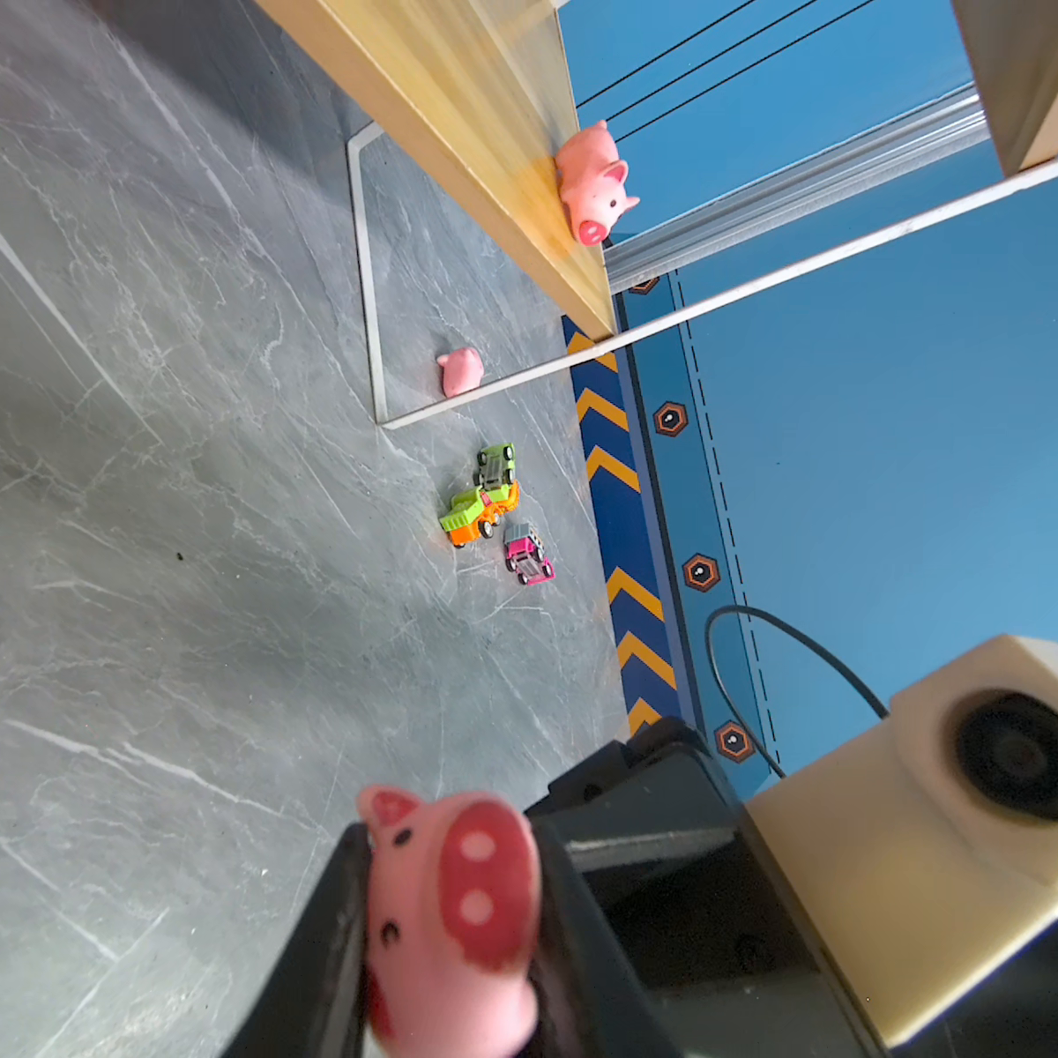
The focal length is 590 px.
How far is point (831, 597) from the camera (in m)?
0.702
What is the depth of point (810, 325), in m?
0.739
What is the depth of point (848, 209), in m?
0.725
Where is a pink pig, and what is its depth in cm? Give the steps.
Position in the image: (457, 875)
Endpoints: (368, 922), (538, 922)
Span in the image = 538 - 368 = 170 px
True span ~ 2.1 cm
Depth = focal length * true span / span in the image = 590 * 2.1 / 170 = 7.3 cm
